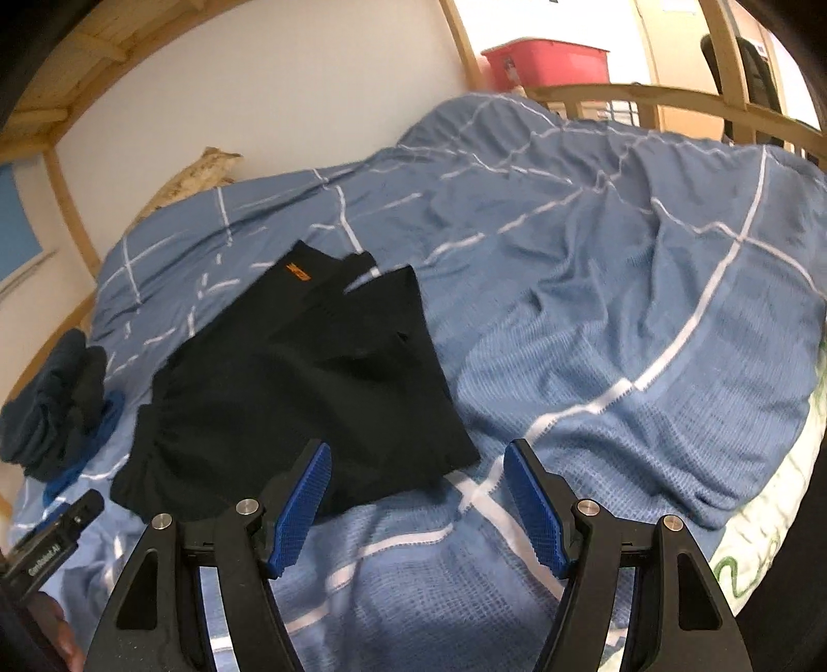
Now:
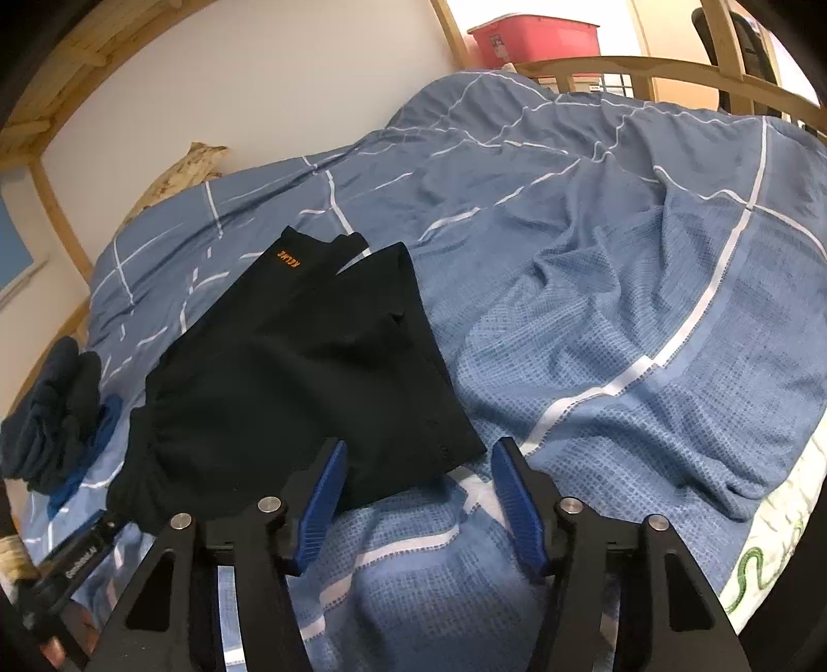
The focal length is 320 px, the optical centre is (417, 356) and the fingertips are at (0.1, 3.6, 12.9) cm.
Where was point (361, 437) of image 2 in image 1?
[368, 442]
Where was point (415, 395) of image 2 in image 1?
[418, 406]
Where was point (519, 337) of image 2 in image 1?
[513, 358]
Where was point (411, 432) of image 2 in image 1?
[413, 439]
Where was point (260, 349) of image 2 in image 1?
[271, 357]
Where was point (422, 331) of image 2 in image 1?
[426, 349]
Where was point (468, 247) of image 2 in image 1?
[471, 272]
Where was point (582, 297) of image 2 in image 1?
[572, 325]
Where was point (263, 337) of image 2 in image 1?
[274, 346]
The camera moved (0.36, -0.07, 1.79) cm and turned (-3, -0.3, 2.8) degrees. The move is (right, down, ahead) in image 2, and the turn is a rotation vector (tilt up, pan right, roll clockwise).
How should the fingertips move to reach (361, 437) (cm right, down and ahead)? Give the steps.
Same point in image 1: (368, 442)
Lens distortion: too large to triangulate
Depth ≈ 14.8 cm
Right of the camera = (x − centre x) × depth / focal length = (361 − 417) × 14.8 / 320 = -2.6 cm
Down from the camera = (y − centre y) × depth / focal length = (437 − 356) × 14.8 / 320 = 3.7 cm
From the fingertips = (right, down, depth) − fingertips = (-2.6, 3.7, 14.8) − (0.1, 3.6, 12.9) = (-2.7, 0.1, 1.9) cm
Between the fingers? no
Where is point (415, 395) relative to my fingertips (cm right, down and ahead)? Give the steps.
Same point in image 1: (418, 406)
Lens distortion: small
Without the rotation = (418, 406) rotated by (3, 0.3, -2.8) degrees = (422, 389)
Parallax in x = 422 − 415 = 7 px, too small to triangulate
Depth ≈ 15.1 cm
Right of the camera = (x − centre x) × depth / focal length = (415 − 417) × 15.1 / 320 = -0.1 cm
Down from the camera = (y − centre y) × depth / focal length = (395 − 356) × 15.1 / 320 = 1.8 cm
From the fingertips = (right, down, depth) − fingertips = (-0.1, 1.8, 15.1) − (0.1, 3.6, 12.9) = (-0.2, -1.8, 2.2) cm
Between the fingers? no
